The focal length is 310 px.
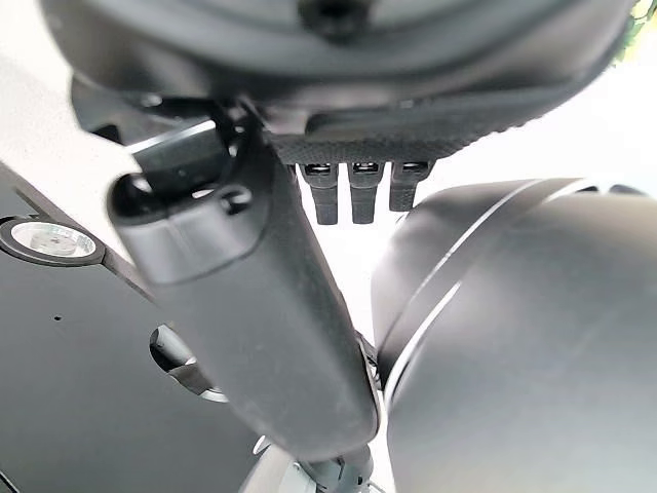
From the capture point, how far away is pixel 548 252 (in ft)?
0.264

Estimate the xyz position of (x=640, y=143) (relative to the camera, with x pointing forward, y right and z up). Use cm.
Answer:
(46.6, 47.9, 17.2)

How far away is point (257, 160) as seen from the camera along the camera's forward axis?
0.201 feet

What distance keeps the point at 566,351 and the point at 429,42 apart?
2.40 inches

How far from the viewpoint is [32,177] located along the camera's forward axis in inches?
30.20

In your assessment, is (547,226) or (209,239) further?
(547,226)

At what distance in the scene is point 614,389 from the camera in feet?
0.163

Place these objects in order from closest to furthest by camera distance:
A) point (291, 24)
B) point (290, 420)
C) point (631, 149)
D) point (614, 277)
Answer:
1. point (291, 24)
2. point (614, 277)
3. point (290, 420)
4. point (631, 149)

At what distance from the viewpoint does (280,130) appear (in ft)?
0.213

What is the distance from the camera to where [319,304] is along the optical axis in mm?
76

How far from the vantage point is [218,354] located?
0.071 metres

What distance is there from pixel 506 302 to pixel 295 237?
0.176 feet

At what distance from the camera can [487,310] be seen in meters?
0.078

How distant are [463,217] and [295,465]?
0.964ft

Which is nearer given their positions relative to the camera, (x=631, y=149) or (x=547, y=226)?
(x=547, y=226)

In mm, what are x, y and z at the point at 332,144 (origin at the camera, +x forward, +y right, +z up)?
(72, 1, 26)

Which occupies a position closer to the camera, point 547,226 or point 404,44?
point 404,44

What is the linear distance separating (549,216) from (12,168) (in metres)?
1.129

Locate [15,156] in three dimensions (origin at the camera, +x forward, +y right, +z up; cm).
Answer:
(77.5, -79.2, 25.1)

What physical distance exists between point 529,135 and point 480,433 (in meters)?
0.568

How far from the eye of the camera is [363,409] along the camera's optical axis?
95mm

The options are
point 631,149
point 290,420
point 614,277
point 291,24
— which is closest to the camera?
point 291,24
